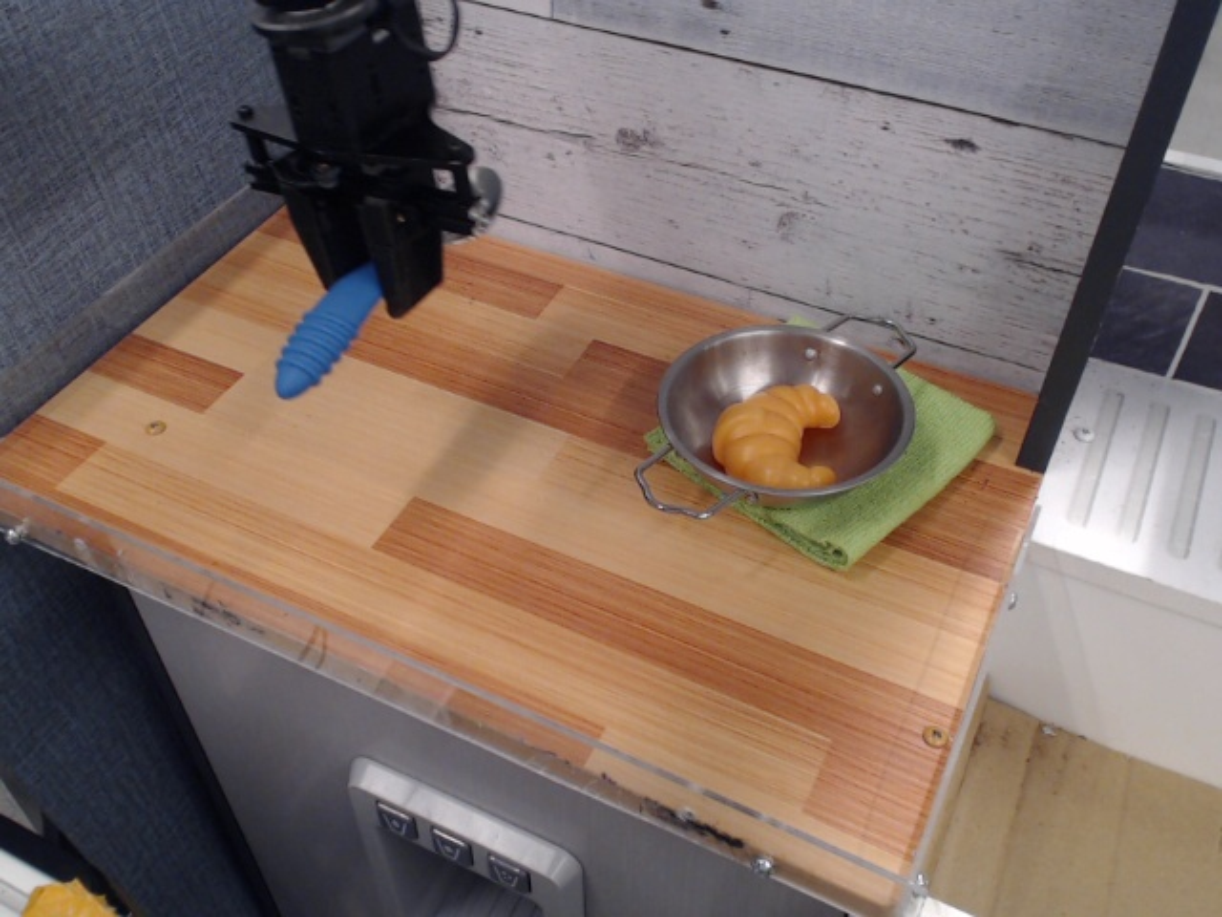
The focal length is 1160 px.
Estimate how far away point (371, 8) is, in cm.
36.6
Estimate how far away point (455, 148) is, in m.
0.38
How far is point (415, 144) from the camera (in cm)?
38.6
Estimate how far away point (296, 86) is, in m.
0.38
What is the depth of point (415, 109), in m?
0.40
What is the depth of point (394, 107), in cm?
39.4
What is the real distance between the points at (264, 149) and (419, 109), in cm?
6.3
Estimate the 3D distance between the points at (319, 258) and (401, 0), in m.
0.10
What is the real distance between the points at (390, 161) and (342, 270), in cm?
6.3
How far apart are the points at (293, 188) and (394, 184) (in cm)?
4.1
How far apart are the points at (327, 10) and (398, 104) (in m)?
0.04
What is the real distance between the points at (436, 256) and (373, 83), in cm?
6.9
